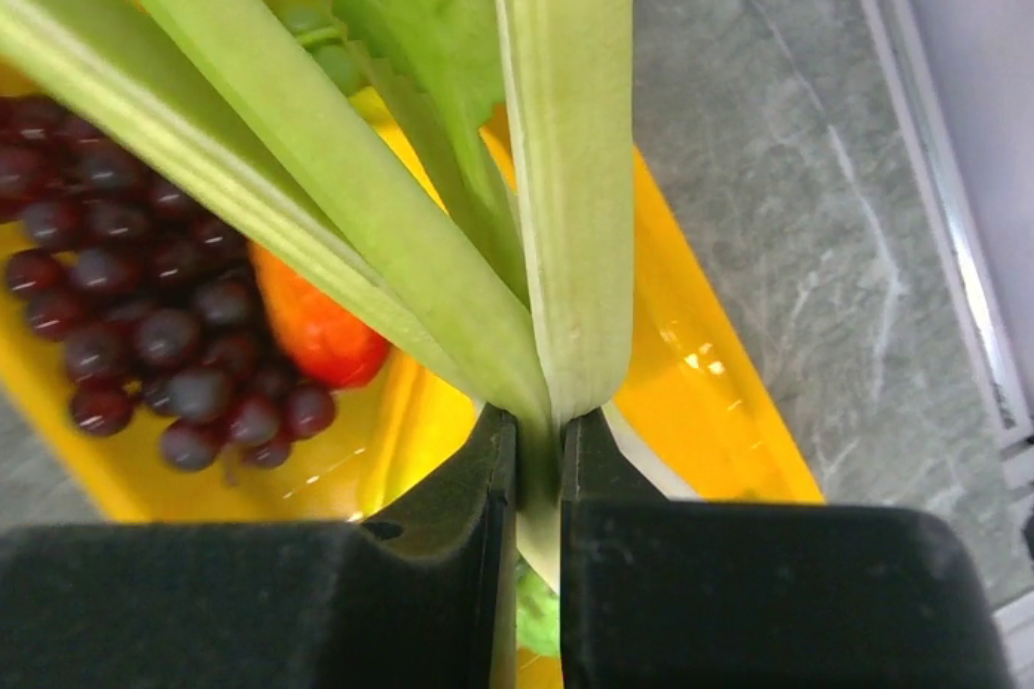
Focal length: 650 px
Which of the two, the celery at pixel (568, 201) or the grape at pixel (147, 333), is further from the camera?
grape
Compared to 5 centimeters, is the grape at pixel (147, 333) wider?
no
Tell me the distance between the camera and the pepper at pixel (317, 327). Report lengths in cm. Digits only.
24.9
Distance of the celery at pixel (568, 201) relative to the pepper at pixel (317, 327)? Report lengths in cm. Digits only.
17.9
